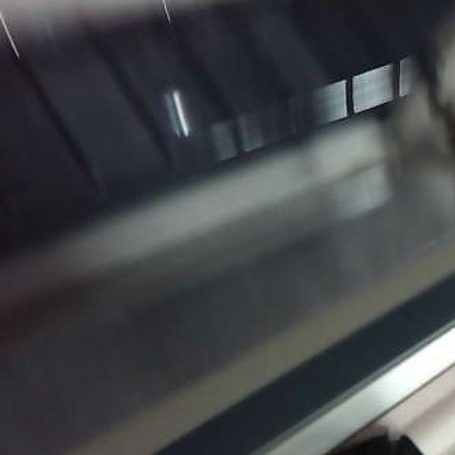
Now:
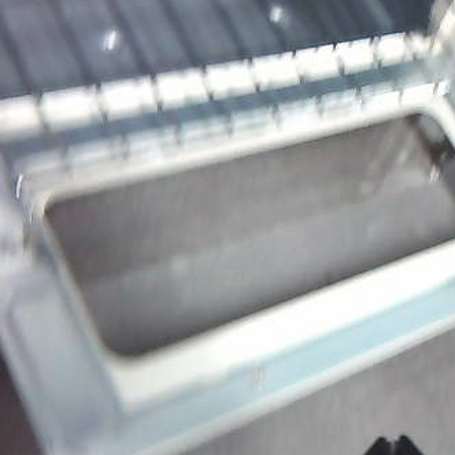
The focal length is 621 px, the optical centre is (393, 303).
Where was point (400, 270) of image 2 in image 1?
out of view
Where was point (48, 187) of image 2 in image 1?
out of view
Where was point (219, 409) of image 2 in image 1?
out of view
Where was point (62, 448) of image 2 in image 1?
out of view
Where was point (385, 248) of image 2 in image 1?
hidden
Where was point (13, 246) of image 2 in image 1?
out of view
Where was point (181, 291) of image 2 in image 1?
out of view
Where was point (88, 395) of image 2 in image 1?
out of view
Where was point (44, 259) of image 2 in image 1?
out of view
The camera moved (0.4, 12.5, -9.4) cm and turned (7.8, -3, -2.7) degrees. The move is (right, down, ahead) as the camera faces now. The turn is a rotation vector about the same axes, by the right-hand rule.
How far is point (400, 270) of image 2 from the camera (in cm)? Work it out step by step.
In image 1: out of view, so can't triangulate
Estimated depth: about 33.3 cm
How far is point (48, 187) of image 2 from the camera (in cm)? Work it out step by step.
In image 1: out of view, so can't triangulate
Estimated depth: about 28.8 cm
